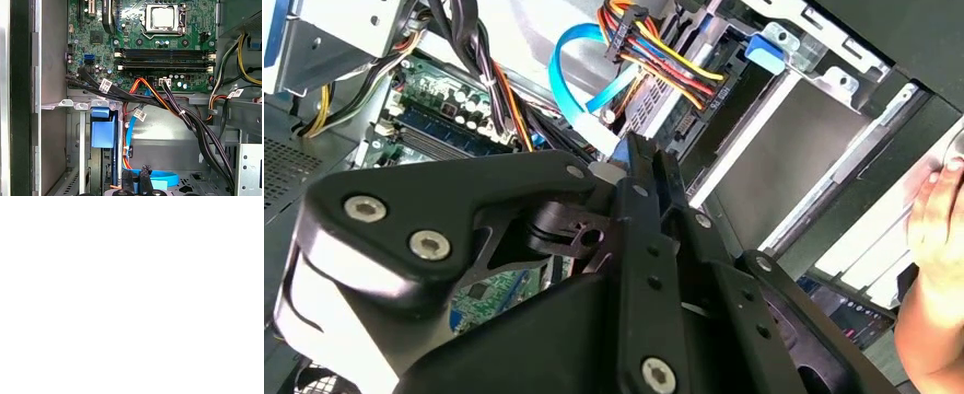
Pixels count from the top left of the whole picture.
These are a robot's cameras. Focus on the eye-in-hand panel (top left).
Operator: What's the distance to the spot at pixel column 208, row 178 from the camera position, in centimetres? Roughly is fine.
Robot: The spot at pixel column 208, row 178 sits about 35 centimetres away.
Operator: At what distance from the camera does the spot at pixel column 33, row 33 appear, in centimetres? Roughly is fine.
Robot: Roughly 18 centimetres.
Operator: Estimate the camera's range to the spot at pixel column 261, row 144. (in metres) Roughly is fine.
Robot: Roughly 0.20 metres from the viewpoint.
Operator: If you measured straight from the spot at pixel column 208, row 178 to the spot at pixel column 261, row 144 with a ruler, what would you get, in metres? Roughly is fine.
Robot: Estimated: 0.18 metres.
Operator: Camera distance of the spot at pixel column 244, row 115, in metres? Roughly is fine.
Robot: It's about 0.25 metres away.
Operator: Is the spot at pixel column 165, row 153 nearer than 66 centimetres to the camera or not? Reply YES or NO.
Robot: YES
